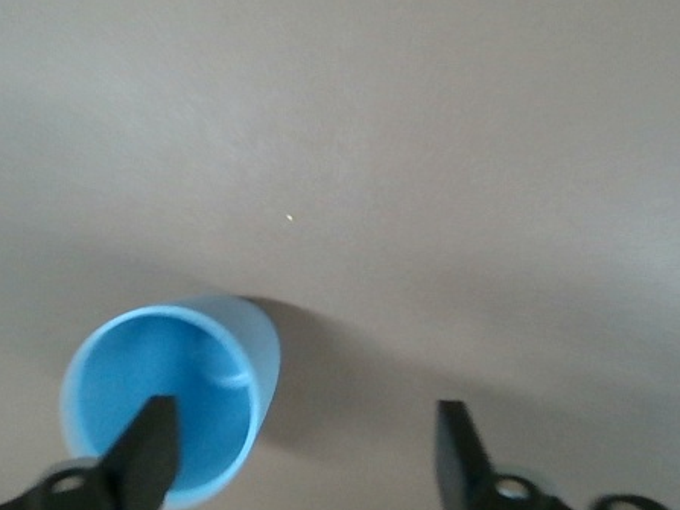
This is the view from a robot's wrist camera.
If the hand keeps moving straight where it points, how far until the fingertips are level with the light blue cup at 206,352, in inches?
6.4 inches
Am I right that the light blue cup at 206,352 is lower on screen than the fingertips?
no
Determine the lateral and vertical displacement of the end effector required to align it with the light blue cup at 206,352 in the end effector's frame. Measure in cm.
6.7 centimeters to the left / 2.5 centimeters down
